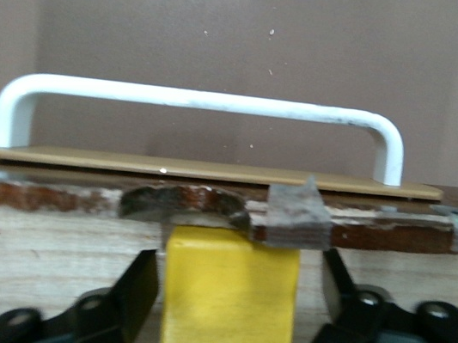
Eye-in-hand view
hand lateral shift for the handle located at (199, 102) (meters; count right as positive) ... -0.014
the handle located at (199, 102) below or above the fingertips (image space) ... above
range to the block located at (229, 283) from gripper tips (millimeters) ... 43
